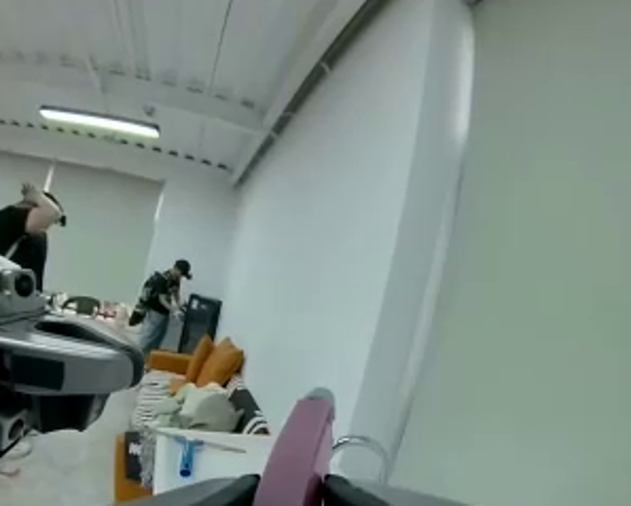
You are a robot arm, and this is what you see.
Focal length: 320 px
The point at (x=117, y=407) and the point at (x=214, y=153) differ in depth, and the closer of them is the point at (x=117, y=407).
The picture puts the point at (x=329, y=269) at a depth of 122cm.
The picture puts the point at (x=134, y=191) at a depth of 363cm.
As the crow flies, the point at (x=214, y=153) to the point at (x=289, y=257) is 263cm.
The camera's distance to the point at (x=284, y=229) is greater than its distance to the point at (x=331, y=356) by 95cm.
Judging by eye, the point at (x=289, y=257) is 173cm from the camera.
